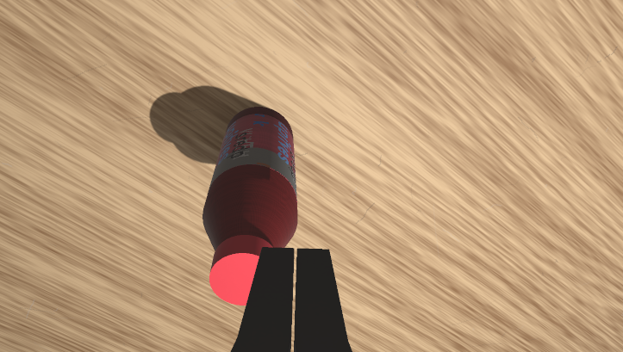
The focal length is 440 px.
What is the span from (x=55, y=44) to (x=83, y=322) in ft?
0.843

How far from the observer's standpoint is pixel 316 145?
334 millimetres

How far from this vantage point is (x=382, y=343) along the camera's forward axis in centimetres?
44.1

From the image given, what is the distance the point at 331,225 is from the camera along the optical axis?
370mm

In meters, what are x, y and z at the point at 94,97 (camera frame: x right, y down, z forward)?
(-0.153, -0.055, 0.306)

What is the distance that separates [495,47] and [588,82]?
0.252 feet

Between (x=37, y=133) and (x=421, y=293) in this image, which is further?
(x=421, y=293)

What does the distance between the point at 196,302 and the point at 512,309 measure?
0.978 feet

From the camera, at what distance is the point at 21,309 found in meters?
0.394

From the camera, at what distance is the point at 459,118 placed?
331mm

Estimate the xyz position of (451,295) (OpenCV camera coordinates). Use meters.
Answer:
(0.131, 0.112, 0.415)

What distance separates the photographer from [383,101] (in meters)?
0.321

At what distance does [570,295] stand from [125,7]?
449 mm

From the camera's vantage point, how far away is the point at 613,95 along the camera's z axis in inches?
12.96

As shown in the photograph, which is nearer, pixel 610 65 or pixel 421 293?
pixel 610 65

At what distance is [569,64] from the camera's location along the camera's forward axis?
0.316 metres
